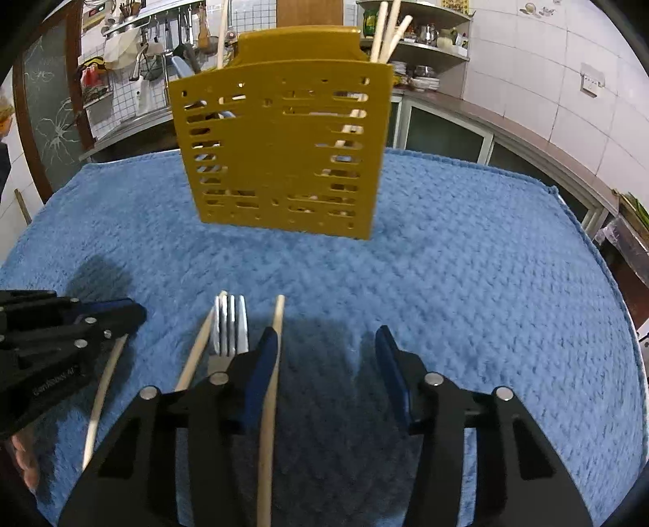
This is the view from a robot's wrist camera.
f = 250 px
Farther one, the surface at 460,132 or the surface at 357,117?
the surface at 460,132
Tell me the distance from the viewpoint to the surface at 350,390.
11.6 cm
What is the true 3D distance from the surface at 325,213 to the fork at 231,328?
10.4 cm
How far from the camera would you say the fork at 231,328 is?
13.6 cm
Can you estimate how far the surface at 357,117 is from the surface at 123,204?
29.8 cm
